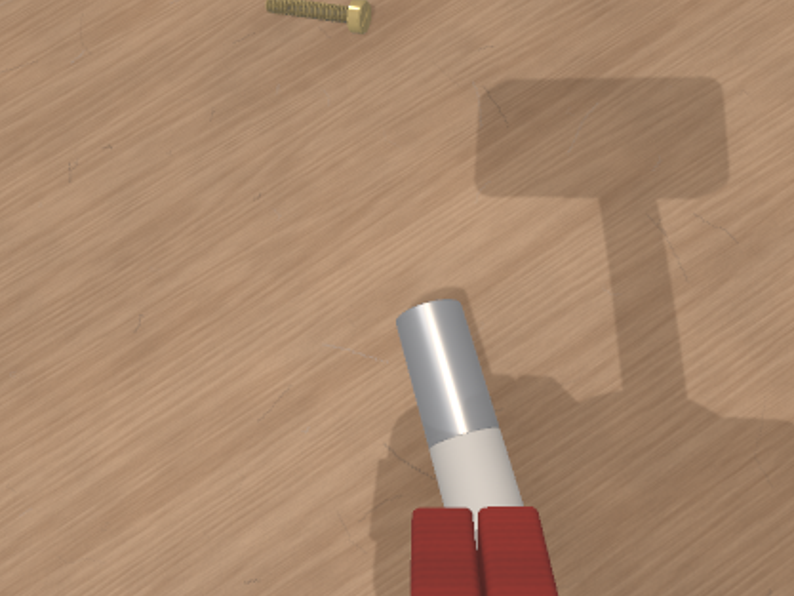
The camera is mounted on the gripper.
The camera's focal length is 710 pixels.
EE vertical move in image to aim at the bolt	up
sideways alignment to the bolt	4 centimeters to the left
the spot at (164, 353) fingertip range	12 centimeters
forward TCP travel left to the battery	5 centimeters
